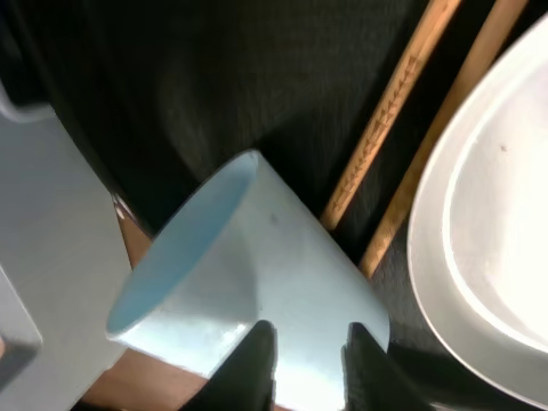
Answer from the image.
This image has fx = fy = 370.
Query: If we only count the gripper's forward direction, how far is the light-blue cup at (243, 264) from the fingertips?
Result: 10 mm.
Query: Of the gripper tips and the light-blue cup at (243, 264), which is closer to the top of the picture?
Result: The light-blue cup at (243, 264).
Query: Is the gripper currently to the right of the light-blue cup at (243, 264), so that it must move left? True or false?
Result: True.
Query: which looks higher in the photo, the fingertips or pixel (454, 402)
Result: The fingertips.
